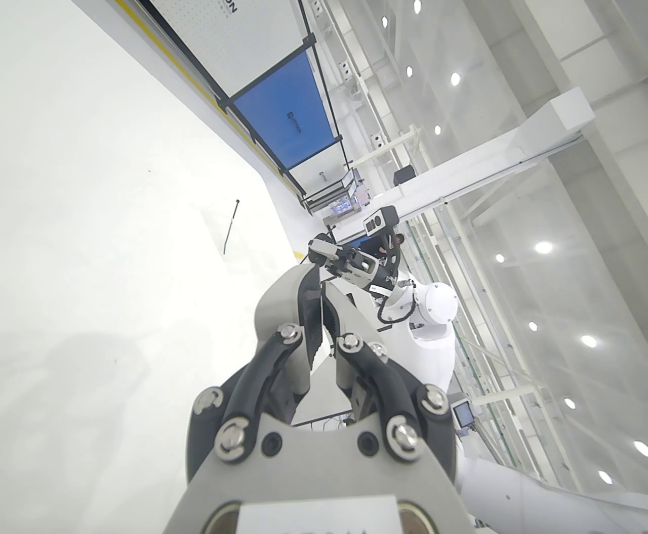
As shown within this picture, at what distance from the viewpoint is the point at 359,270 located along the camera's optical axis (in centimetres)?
36.9

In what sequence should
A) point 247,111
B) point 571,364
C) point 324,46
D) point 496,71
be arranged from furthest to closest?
point 324,46 > point 571,364 > point 496,71 > point 247,111

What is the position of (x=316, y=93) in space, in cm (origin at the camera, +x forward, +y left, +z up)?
(220.0, 2.2, 182.1)

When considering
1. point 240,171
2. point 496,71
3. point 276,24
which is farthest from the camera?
point 496,71

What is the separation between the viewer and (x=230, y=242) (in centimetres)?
40.0

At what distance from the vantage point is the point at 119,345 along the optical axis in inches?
7.23

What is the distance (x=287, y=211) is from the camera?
2.866 metres

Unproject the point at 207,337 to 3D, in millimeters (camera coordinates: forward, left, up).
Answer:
(272, 133, -68)

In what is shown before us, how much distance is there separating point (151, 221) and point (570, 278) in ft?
14.157

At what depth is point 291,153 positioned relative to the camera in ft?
9.442

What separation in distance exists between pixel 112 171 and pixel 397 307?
42.1 centimetres

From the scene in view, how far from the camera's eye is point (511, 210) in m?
3.372

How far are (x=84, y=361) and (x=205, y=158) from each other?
1.280ft

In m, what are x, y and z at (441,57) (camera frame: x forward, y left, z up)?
(3.360, -1.853, 3.382)

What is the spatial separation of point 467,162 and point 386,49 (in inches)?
137.79

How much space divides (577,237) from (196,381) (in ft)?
13.360

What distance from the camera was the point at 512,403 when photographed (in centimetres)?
415.9

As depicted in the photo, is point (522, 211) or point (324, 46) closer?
point (522, 211)

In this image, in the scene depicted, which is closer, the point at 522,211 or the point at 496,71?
the point at 496,71

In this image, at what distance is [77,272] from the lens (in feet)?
0.573

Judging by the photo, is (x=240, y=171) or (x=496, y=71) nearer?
(x=240, y=171)

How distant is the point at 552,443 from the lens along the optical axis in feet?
12.208

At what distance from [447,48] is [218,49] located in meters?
3.511
